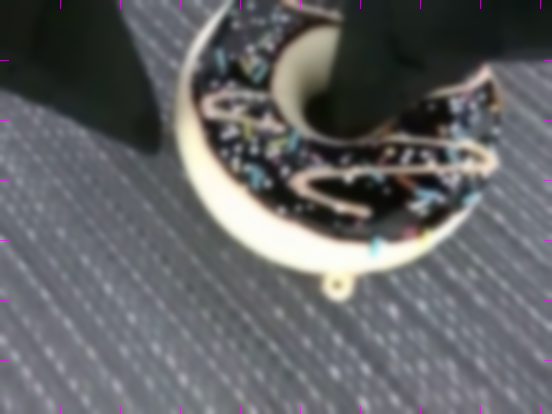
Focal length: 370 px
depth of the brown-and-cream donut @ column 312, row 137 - 0.086m.
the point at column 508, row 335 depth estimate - 0.102m.
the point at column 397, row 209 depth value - 0.081m.
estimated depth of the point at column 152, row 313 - 0.100m.
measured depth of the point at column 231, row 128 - 0.085m.
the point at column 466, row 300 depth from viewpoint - 0.104m.
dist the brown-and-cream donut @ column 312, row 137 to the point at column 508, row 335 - 0.077m.
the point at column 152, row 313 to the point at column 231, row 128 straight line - 0.054m.
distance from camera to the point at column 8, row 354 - 0.096m.
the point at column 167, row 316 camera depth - 0.100m.
